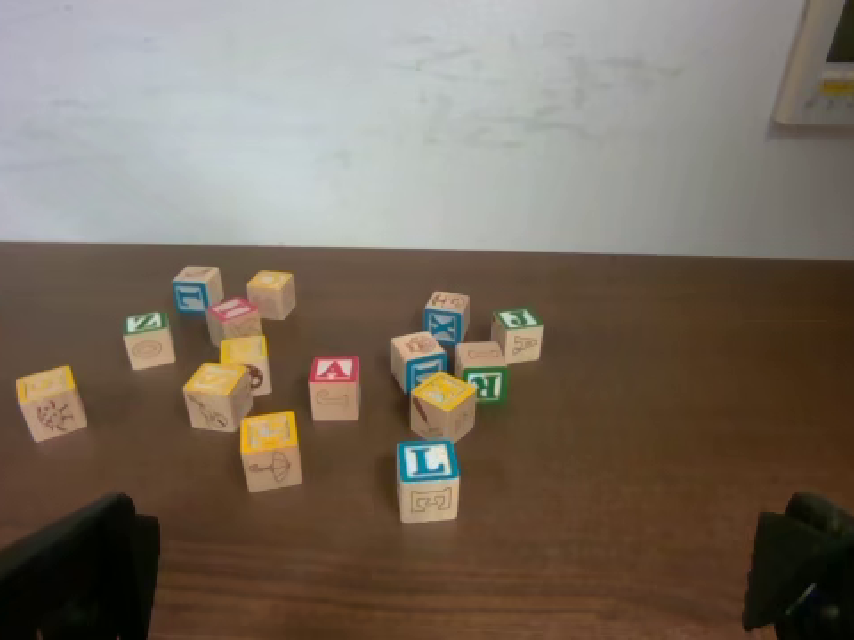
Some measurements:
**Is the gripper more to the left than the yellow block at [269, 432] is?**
No.

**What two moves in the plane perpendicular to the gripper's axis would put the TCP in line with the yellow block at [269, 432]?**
Left: 87 millimetres / down: 121 millimetres.

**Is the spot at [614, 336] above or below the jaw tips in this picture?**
Above.

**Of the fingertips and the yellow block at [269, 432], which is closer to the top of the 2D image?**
The yellow block at [269, 432].

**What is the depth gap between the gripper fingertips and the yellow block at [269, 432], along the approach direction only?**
Approximately 194 millimetres.

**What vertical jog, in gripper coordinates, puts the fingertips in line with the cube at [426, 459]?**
Down: 123 millimetres.

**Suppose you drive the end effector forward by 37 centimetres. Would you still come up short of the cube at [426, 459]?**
No.

